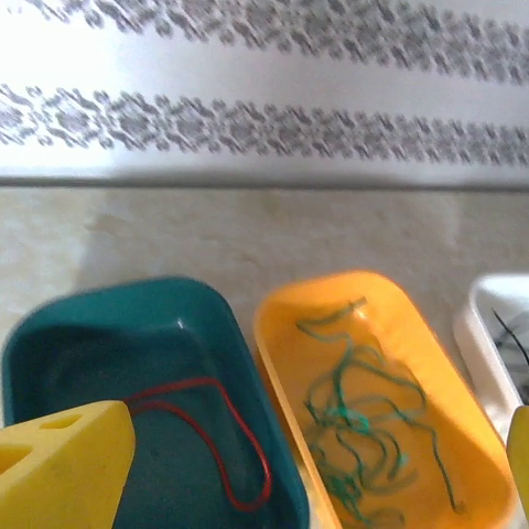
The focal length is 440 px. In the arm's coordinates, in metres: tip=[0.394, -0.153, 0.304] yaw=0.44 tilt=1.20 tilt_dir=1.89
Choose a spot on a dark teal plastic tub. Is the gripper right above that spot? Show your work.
Dark teal plastic tub: pixel (121, 341)
Spot straight below the gripper: below the image
Gap right in the image ≈ -0.098 m
Gap up in the image ≈ 0.168 m
Image right, in the arm's axes = (cos(yaw), sin(yaw)) = (cos(0.44), sin(0.44)) = (0.905, 0.426)
Image up, in the arm's axes = (-sin(yaw), cos(yaw)) = (-0.426, 0.905)
Move = gap right × image right + gap up × image up = -0.098 × (0.905, 0.426) + 0.168 × (-0.426, 0.905) = (-0.160, 0.110) m
Target = tip + move = (0.394, -0.153) + (-0.160, 0.110) = (0.234, -0.043) m
Distance to move = √((-0.160)² + 0.110²) = 0.194 m
Lined up (within 0.02 m)? 0.194 ≥ 0.02, so no
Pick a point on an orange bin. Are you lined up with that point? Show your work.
Orange bin: pixel (388, 324)
Spot straight below the gripper: below the image
Gap right in the image ≈ 0.152 m
Gap up in the image ≈ 0.220 m
Image right, in the arm's axes = (cos(yaw), sin(yaw)) = (cos(0.44), sin(0.44)) = (0.905, 0.426)
Image up, in the arm's axes = (-sin(yaw), cos(yaw)) = (-0.426, 0.905)
Move = gap right × image right + gap up × image up = 0.152 × (0.905, 0.426) + 0.220 × (-0.426, 0.905) = (0.044, 0.264) m
Target = tip + move = (0.394, -0.153) + (0.044, 0.264) = (0.438, 0.111) m
Distance to move = √(0.044² + 0.264²) = 0.268 m
Lined up (within 0.02 m)? 0.268 ≥ 0.02, so no
